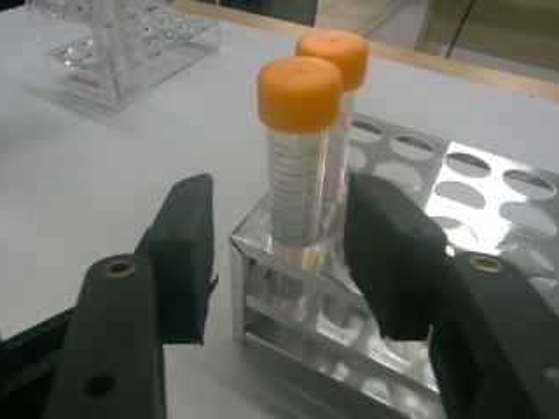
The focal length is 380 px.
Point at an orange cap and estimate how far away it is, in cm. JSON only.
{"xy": [301, 84], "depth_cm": 8.7}
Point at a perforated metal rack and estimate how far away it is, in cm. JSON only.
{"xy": [516, 213], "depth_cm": 13.9}
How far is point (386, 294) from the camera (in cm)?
8.1
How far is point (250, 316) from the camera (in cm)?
16.3
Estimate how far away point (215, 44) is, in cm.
40.9
